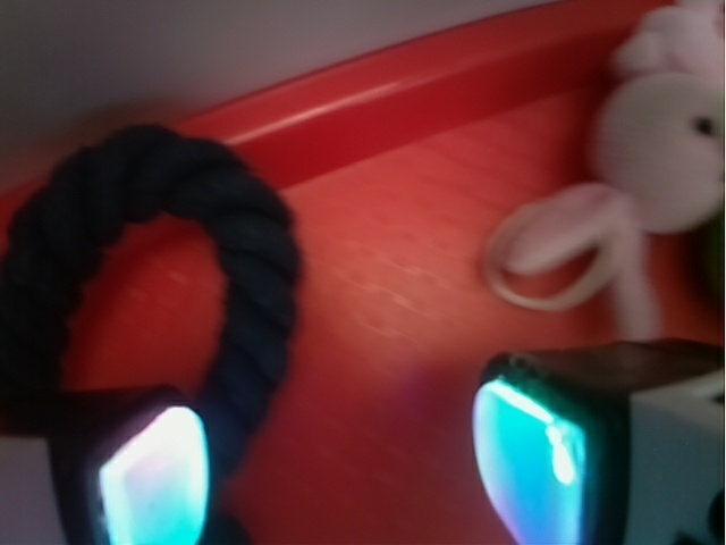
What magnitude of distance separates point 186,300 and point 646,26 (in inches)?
5.31

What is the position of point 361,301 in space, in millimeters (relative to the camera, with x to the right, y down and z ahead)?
(4, 6, 92)

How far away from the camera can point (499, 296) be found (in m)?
0.09

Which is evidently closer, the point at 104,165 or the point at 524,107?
the point at 104,165

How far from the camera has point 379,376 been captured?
0.09m

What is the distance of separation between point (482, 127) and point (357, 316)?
6.1 cm

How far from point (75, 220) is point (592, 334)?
12.1 centimetres

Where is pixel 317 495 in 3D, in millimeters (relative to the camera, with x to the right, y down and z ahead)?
(-6, 51, 85)

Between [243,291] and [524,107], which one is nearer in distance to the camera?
[243,291]

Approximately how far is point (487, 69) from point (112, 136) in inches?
3.39

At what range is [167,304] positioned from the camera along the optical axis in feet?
0.30

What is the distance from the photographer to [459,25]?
0.09 meters

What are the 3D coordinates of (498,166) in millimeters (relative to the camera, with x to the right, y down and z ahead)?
(41, -29, 97)

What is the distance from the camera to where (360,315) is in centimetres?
9.1

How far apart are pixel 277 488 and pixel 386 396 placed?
3.3cm

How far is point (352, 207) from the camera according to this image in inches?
3.73

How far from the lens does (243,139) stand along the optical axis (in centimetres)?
8.4

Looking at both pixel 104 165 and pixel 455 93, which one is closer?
pixel 104 165

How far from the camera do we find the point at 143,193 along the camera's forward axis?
71 millimetres

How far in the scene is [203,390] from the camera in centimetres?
7.6

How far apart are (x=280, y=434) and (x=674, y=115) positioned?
110 mm
